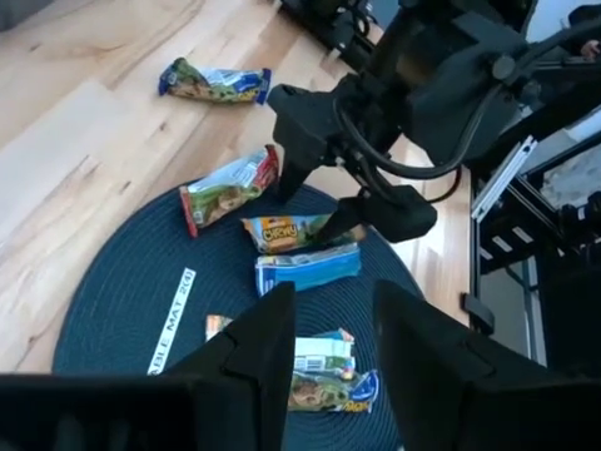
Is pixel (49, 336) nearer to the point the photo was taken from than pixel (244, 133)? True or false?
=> True.
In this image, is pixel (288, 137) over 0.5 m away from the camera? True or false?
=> False.
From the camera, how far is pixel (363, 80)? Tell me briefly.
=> Its depth is about 0.312 m.
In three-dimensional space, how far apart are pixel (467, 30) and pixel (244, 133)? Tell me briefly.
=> Somewhere around 0.255 m.
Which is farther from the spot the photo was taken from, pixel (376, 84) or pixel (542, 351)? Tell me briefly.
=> Farther: pixel (542, 351)
